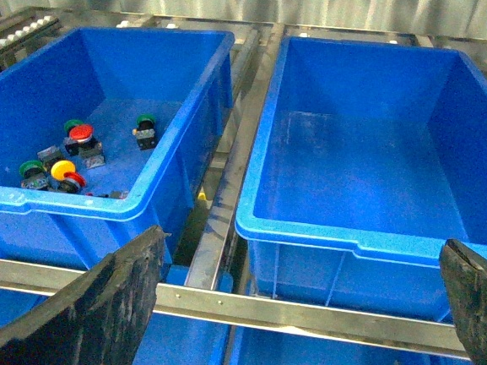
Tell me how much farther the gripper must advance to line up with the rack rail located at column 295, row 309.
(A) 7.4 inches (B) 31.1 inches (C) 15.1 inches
(A) 7.4 inches
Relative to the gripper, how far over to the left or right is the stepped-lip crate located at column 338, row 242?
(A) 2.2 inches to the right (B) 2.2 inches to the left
(A) 2.2 inches to the right
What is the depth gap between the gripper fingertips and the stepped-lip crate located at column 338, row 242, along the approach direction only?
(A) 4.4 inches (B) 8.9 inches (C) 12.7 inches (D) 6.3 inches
(D) 6.3 inches
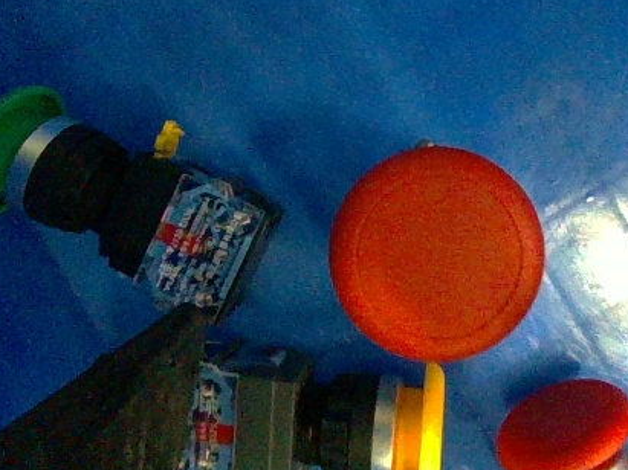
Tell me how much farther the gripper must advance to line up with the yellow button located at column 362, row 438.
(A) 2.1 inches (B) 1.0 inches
(B) 1.0 inches
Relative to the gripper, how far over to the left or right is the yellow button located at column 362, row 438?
0.6 inches to the left
